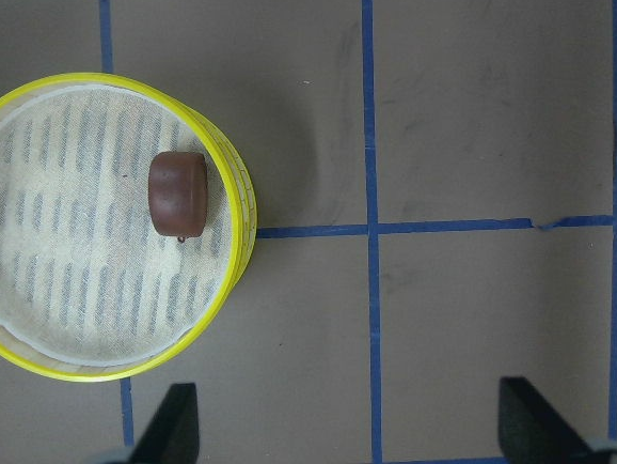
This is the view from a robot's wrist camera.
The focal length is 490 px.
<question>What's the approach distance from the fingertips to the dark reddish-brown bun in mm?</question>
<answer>192 millimetres</answer>
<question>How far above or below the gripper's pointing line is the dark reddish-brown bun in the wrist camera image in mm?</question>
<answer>up by 51 millimetres</answer>
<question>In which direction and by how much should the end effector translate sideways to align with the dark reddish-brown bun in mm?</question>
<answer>left by 102 millimetres</answer>
